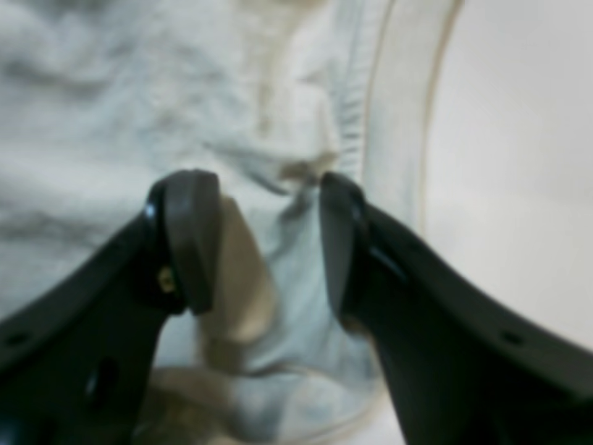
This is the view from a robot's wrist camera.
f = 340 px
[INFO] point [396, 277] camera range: 7.6 cm
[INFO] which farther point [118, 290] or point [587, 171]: point [587, 171]
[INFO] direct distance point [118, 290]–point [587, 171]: 13.9 cm
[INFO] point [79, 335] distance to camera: 5.7 cm
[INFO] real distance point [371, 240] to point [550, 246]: 6.7 cm
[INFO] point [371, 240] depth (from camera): 8.6 cm
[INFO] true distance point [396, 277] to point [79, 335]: 6.4 cm
